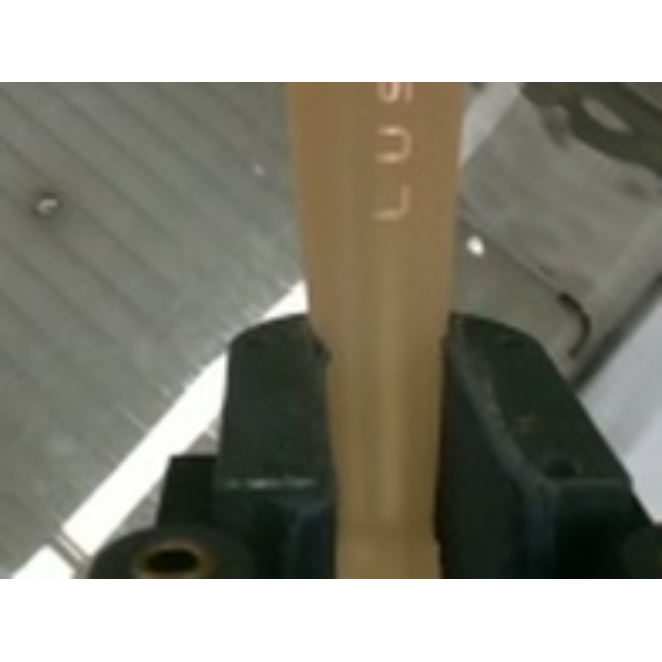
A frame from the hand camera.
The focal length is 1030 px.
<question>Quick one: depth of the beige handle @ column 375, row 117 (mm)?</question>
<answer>80 millimetres</answer>
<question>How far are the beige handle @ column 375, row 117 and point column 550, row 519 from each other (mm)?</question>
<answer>33 millimetres</answer>
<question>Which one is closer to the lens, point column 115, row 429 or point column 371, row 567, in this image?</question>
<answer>Point column 371, row 567</answer>
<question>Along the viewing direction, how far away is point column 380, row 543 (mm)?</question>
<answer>90 millimetres</answer>
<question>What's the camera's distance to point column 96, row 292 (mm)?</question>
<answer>258 millimetres</answer>
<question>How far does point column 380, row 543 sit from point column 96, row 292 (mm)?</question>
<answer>181 millimetres</answer>
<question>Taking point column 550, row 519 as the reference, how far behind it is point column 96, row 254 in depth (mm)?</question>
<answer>188 millimetres</answer>
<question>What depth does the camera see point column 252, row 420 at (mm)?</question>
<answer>82 millimetres</answer>
